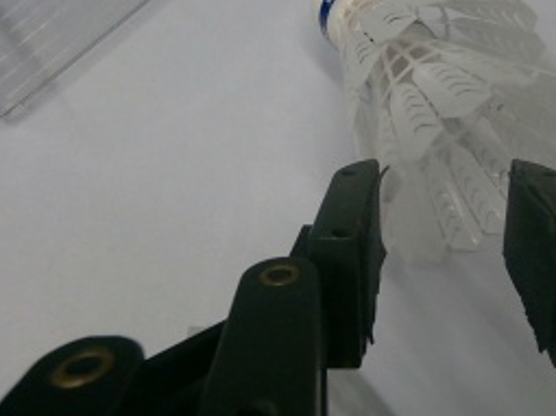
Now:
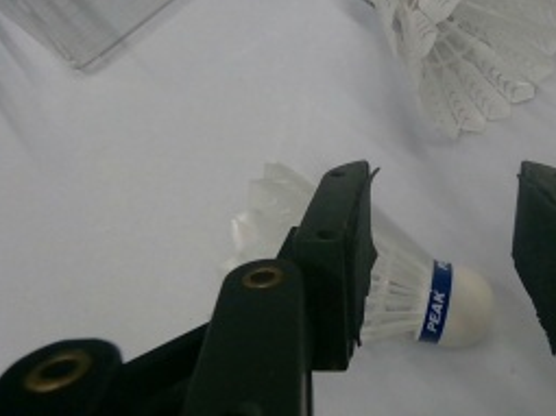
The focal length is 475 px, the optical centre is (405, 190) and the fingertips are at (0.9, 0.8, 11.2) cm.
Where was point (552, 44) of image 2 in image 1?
out of view
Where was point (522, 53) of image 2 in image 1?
[533, 144]
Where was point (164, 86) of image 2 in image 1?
[95, 147]
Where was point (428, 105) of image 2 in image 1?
[408, 213]
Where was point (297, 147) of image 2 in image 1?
[245, 245]
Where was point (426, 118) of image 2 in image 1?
[406, 232]
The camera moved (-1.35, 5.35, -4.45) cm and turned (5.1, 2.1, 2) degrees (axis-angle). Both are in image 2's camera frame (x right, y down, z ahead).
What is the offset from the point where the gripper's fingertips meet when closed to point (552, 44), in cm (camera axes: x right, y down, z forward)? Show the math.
In image 1: out of view, so can't triangulate
Depth ≈ 18.3 cm
Right of the camera = (x - centre x) · depth / focal length = (552 - 405) · 18.3 / 475 = 5.7 cm
Down from the camera = (y - centre y) · depth / focal length = (44 - 190) · 18.3 / 475 = -5.6 cm
Offset = (right, down, depth) - fingertips = (5.7, -5.6, 18.3) - (0.9, 0.8, 11.2) = (4.8, -6.4, 7.1) cm
Would the fingertips close on that exact spot? no
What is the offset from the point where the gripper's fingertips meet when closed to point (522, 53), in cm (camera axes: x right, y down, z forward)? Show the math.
In image 1: (533, 144)
Lens distortion: small
With the camera's turn undone = (533, 144) rotated by (-5.1, -2.1, -2) degrees = (513, 183)
Parallax in y = 183 - 53 = 130 px
Pixels from centre = 183 - 190 = -7 px
Depth = (focal length · move down - pixels from centre · move ahead) / parallax = (475 · 5.35 - (-7) · (-4.45)) / 130 = (2541.25 - 31.15) / 130 = 2510.1 / 130 = 19.3 cm
Right of the camera = (x - centre x) · depth / focal length = (522 - 405) · 19.3 / 475 = 4.8 cm
Down from the camera = (y - centre y) · depth / focal length = (53 - 190) · 19.3 / 475 = -5.6 cm
Offset = (right, down, depth) - fingertips = (4.8, -5.6, 19.3) - (0.9, 0.8, 11.2) = (3.9, -6.4, 8.1) cm
Would the fingertips close on that exact spot? no
